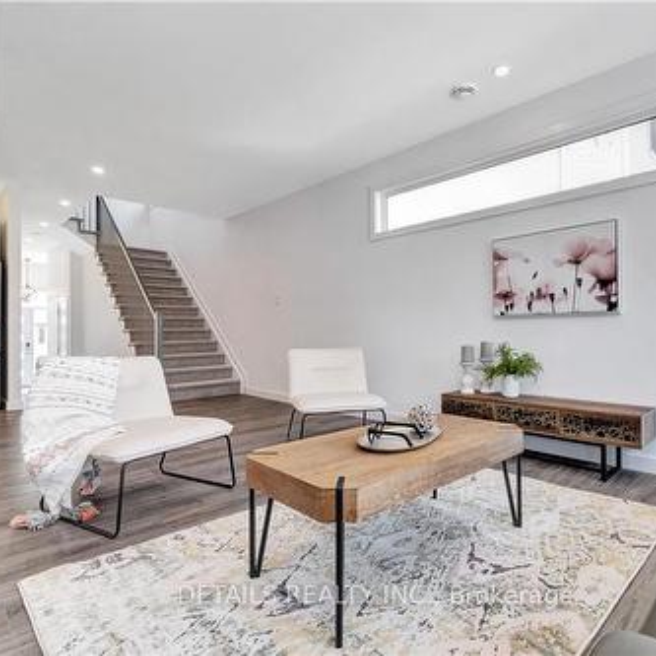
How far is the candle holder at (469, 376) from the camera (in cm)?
374.4
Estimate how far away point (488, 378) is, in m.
3.73
